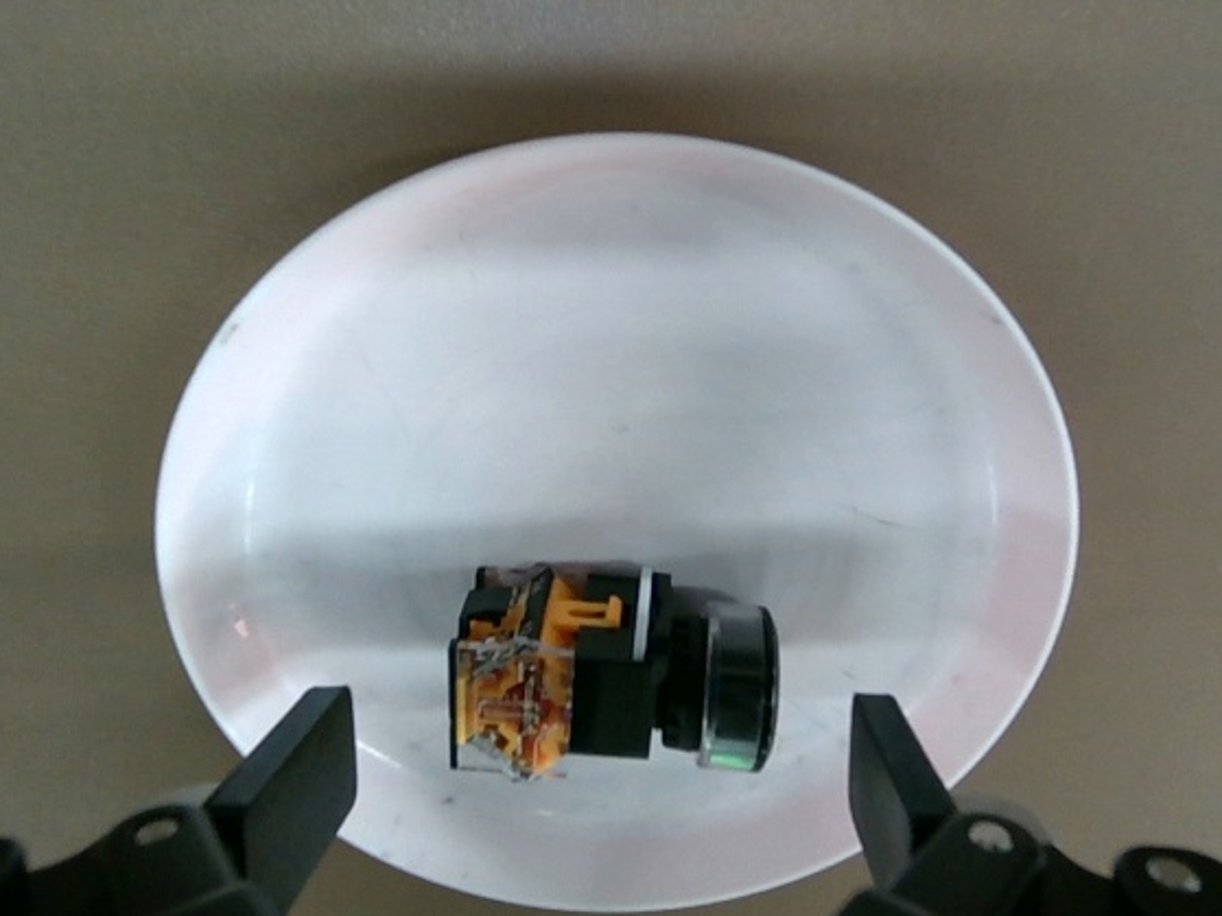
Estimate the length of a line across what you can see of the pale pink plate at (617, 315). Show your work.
Actual size ≈ 17.9 cm
Edge pixels: (156, 524), (1078, 524)
Apparent size = 1078 − 156 = 922 px
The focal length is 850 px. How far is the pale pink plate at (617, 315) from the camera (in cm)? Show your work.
Depth = focal length × actual size ÷ apparent size = 850 × 17.9 ÷ 922 = 16.5 cm
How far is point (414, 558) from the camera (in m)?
0.18
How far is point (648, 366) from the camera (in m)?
0.17
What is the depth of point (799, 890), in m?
0.23
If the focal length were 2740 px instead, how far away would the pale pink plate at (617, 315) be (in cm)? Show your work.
Depth = focal length × actual size ÷ apparent size = 2740 × 17.9 ÷ 922 = 53.2 cm
